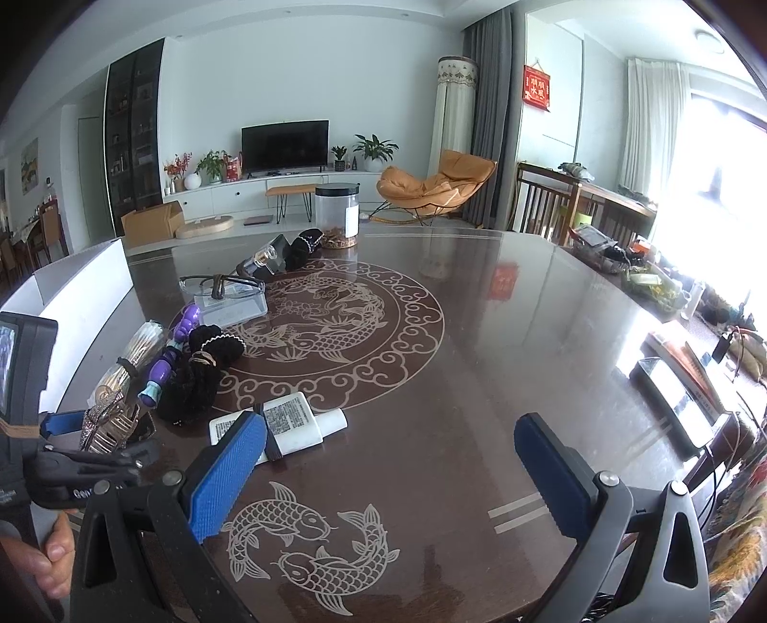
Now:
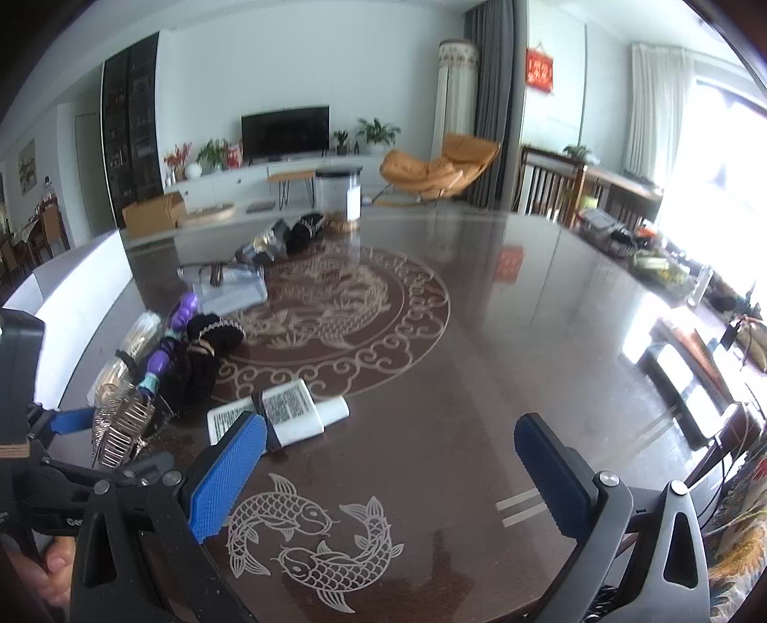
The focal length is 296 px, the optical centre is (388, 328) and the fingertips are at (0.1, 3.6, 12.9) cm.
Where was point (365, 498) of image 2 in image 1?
[362, 506]
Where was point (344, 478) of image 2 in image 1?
[342, 487]
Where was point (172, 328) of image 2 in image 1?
[174, 338]
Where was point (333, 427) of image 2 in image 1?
[332, 437]
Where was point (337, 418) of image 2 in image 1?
[335, 429]
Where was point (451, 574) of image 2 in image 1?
[442, 583]
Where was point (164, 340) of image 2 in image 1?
[166, 350]
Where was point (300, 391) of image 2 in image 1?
[300, 403]
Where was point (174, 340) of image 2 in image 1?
[176, 351]
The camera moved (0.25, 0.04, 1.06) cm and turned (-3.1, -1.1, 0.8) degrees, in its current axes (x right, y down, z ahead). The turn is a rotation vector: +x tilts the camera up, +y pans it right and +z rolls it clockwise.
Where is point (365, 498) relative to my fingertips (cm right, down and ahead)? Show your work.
Same point in image 1: (362, 506)
Lens distortion: too large to triangulate
Depth by eye ~ 16.8 cm
Right of the camera ~ -1.5 cm
Down from the camera ~ 11.0 cm
From the fingertips = (right, down, depth) - fingertips = (-1.5, 11.0, 16.8) - (0.1, 3.6, 12.9) = (-1.6, 7.4, 3.9) cm
Would closing now pinch that exact spot? no
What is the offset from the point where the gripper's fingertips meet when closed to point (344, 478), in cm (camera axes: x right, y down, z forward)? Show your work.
Same point in image 1: (342, 487)
Lens distortion: too large to triangulate
Depth by eye ~ 17.9 cm
Right of the camera ~ -3.0 cm
Down from the camera ~ 10.1 cm
From the fingertips = (right, down, depth) - fingertips = (-3.0, 10.1, 17.9) - (0.1, 3.6, 12.9) = (-3.1, 6.5, 5.0) cm
Would closing now pinch that exact spot? no
